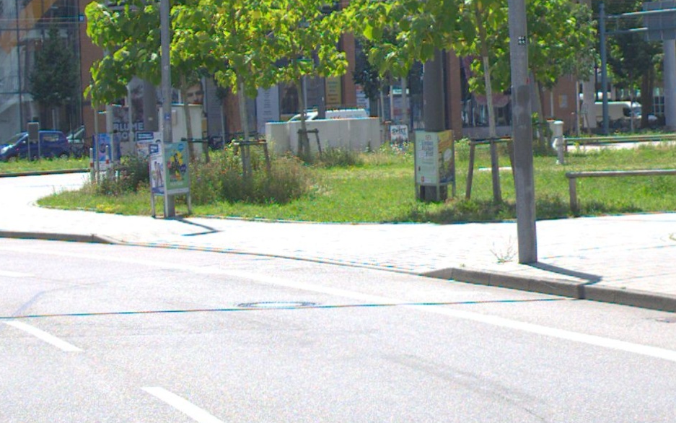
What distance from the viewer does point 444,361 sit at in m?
17.2

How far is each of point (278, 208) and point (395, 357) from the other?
25.1 m

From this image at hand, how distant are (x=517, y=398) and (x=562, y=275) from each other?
394 inches

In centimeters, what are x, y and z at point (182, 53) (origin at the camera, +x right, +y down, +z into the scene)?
(-324, -328, 5154)

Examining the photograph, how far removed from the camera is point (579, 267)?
2540 centimetres

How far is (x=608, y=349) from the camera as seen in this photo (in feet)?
58.5

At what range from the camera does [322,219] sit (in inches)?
1528

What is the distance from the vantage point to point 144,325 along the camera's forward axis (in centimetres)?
2062

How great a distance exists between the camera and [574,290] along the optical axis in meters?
23.2

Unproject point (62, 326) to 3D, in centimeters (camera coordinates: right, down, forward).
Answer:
(-230, 95, 2067)

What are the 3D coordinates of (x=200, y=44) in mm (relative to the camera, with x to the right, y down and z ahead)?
(-2613, -3154, 46900)

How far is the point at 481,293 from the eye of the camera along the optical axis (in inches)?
964

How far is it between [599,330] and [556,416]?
231 inches

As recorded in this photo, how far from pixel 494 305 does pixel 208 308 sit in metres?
2.60

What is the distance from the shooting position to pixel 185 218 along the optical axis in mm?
42457

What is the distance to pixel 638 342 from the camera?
60.7 feet
